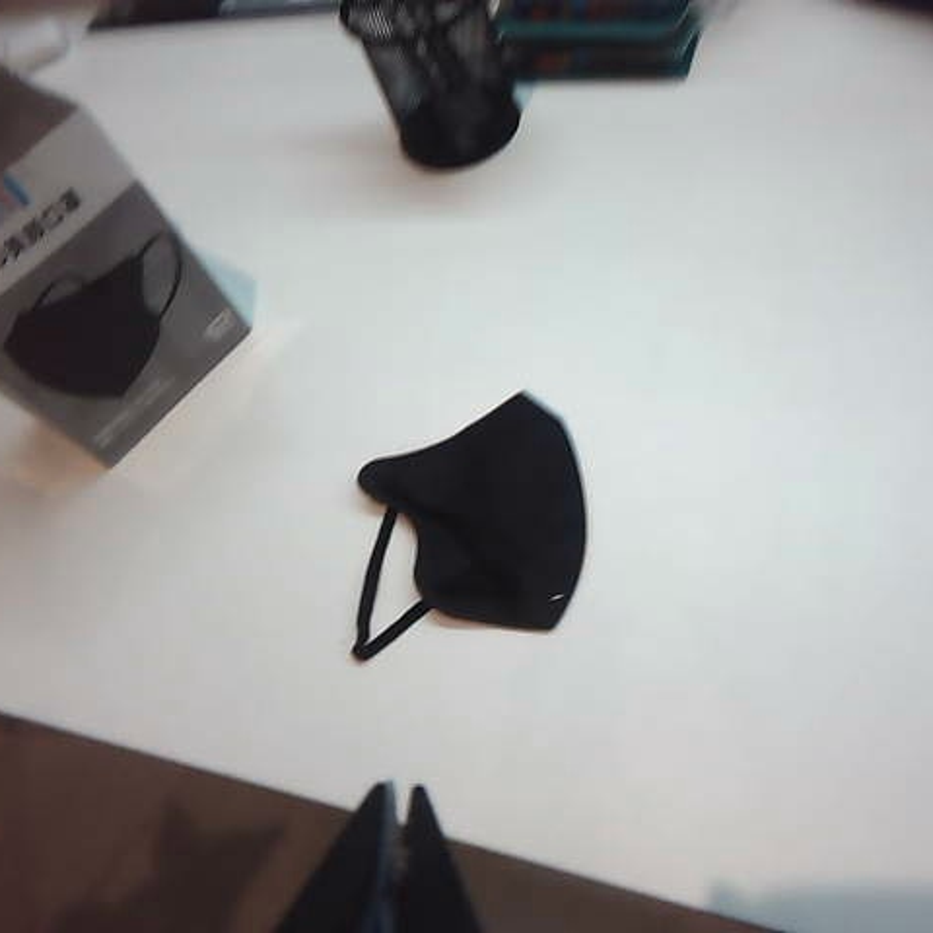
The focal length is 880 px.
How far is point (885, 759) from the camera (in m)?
0.335
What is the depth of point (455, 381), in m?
0.480
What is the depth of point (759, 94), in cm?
53.3
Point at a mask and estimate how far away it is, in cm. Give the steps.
Pixel: (496, 516)
Edge pixels: (375, 537), (586, 503)
Span in pixels = √((586 - 375)² + (537 - 503)²) = 214 px
Actual span ≈ 10.6 cm
Distance from the camera = focal length × actual span / span in pixels = 880 × 10.6 / 214 = 43.6 cm
